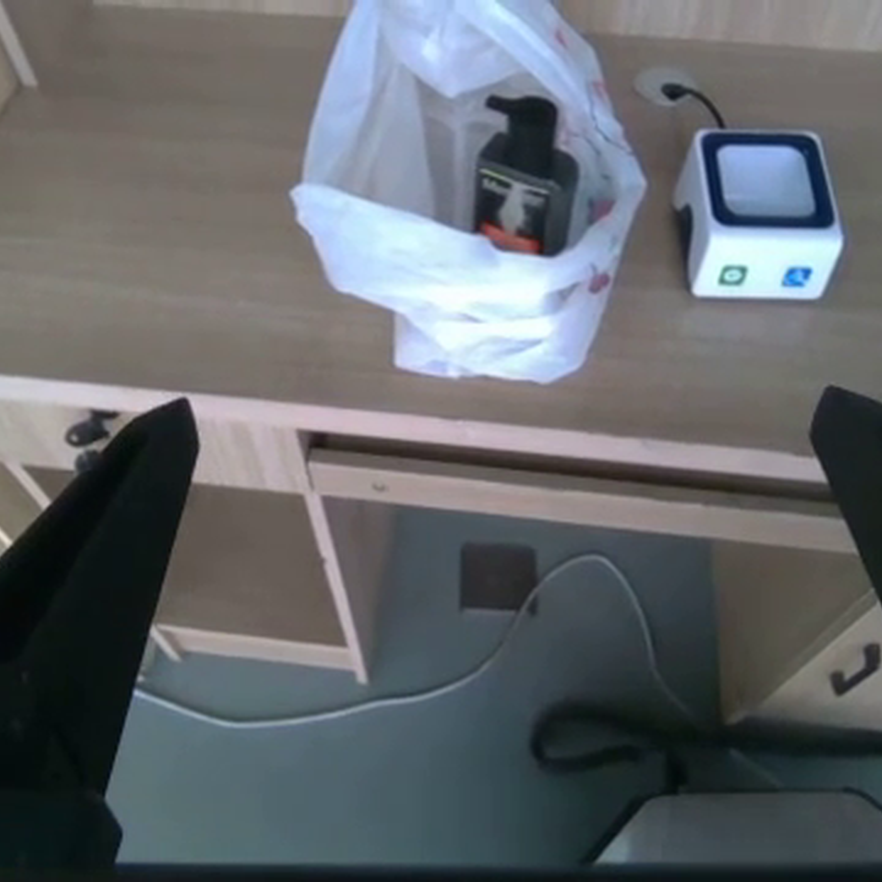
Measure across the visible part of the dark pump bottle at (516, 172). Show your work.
Actual size ≈ 6.4 cm
Opposite edges: (476, 166), (573, 181)
Size in pixels = √((573 − 476)² + (181 − 166)²) = 98 px
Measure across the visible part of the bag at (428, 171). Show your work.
Actual size ≈ 22.0 cm
Opposite edges: (310, 138), (628, 227)
Size in pixels = √((628 − 310)² + (227 − 138)²) = 330 px
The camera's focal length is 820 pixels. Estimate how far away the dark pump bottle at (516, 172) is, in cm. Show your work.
Depth = focal length × actual size ÷ size in pixels = 820 × 6.4 ÷ 98 = 53.6 cm
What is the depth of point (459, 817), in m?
1.068
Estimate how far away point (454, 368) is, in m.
0.544
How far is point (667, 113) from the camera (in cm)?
72.0
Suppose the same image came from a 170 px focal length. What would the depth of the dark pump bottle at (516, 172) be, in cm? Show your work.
Depth = focal length × actual size ÷ size in pixels = 170 × 6.4 ÷ 98 = 11.1 cm
